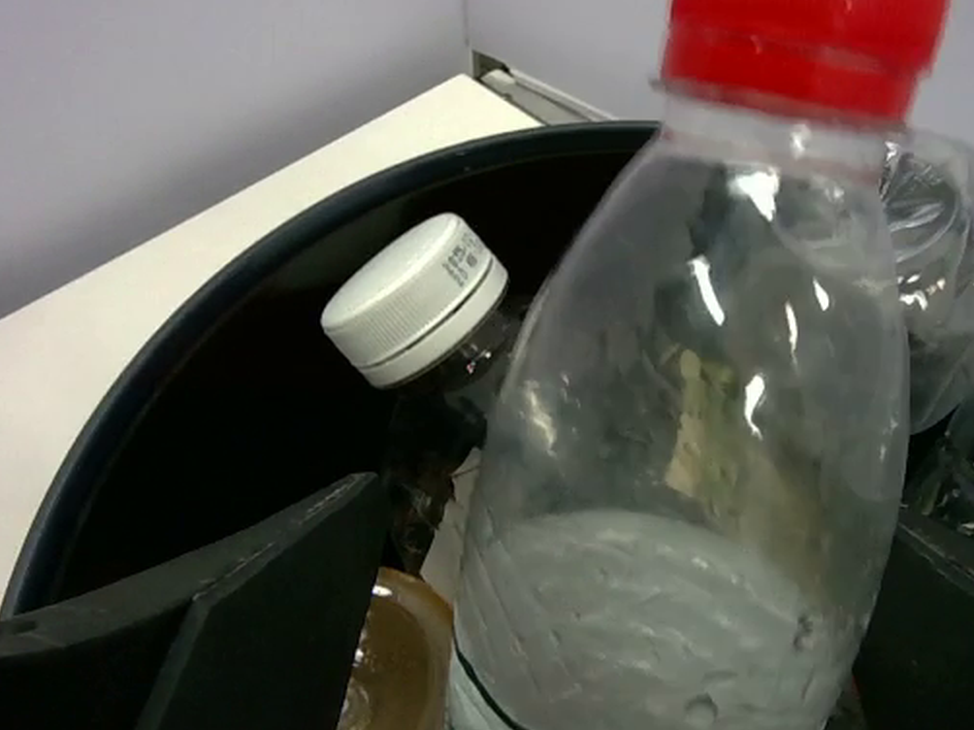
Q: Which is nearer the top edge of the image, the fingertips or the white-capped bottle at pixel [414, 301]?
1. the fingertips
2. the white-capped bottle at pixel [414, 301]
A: 2
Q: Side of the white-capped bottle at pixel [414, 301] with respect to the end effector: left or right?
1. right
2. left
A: 2
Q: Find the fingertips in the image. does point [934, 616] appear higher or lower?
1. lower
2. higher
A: 1
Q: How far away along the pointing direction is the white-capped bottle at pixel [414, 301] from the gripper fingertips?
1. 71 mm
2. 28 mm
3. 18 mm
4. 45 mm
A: 2
